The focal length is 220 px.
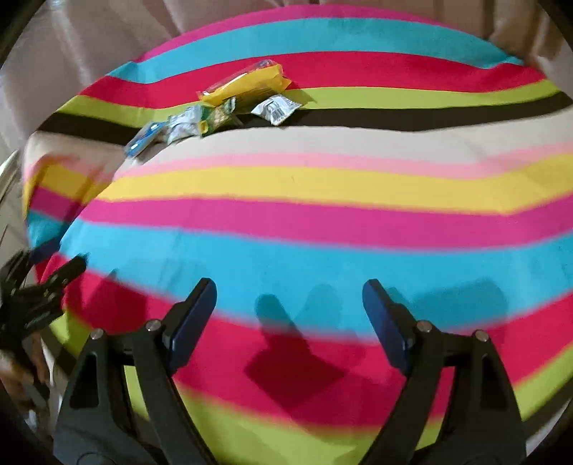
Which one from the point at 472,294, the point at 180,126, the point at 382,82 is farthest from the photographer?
the point at 180,126

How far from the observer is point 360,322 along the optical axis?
5.34 inches

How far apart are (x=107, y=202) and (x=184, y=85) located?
0.851 feet

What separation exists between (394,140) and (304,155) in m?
0.12

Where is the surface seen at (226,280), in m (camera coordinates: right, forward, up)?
(-0.051, 0.169, -0.047)

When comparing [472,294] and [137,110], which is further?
[137,110]

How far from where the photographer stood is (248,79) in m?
0.26

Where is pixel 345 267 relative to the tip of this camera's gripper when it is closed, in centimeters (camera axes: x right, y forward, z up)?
(4.1, 3.2, 0.3)

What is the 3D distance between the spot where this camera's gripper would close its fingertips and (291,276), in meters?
0.04

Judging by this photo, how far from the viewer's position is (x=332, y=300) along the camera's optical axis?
5.83 inches

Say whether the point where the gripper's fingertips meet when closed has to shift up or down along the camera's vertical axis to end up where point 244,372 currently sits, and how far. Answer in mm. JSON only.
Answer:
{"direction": "down", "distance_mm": 68}

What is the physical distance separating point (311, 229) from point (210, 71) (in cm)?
35.0

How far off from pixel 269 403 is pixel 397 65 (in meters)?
0.43

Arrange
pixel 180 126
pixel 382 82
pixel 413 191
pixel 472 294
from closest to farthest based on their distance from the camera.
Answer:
pixel 472 294 < pixel 413 191 < pixel 382 82 < pixel 180 126

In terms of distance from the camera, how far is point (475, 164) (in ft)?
0.60

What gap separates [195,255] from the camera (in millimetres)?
187

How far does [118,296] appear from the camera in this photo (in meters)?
0.17

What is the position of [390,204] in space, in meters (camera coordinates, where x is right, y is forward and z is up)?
(0.093, 0.188, 0.017)

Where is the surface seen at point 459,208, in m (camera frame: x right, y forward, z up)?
(0.169, 0.172, 0.014)

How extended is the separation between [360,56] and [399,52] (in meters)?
0.07

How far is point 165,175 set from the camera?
27.2 centimetres

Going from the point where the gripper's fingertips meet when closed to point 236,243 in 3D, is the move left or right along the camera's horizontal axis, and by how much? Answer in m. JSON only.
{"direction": "left", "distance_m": 0.048}

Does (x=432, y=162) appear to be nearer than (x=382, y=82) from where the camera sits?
Yes

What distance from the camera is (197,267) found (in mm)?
179

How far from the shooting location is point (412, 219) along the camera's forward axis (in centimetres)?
17.6

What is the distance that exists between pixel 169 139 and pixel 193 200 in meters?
0.17

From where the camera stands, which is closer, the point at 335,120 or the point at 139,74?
the point at 335,120
